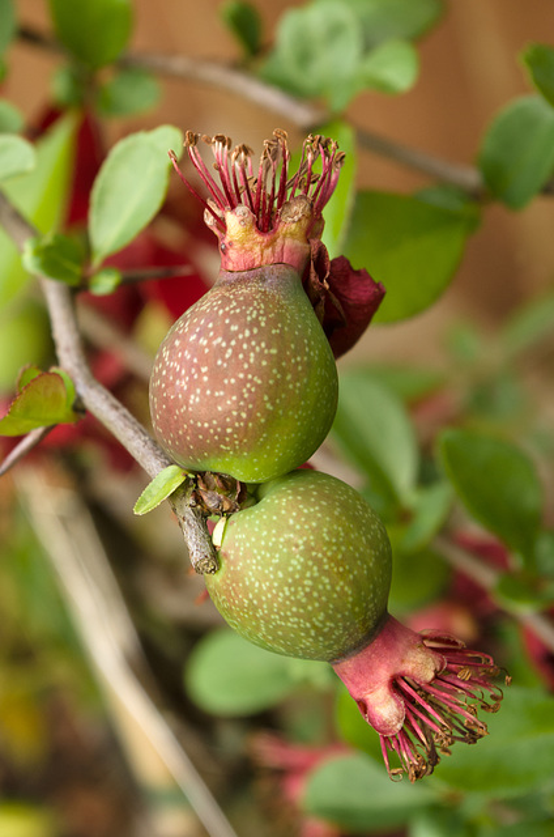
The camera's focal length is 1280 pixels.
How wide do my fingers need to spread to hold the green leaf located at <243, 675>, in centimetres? 1.2
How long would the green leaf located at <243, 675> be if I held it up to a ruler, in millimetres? 23
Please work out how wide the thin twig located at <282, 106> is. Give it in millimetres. 3
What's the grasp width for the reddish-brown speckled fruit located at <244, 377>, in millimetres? 19
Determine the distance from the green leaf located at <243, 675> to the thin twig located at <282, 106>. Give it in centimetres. 9.0
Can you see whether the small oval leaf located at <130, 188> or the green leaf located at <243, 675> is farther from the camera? green leaf
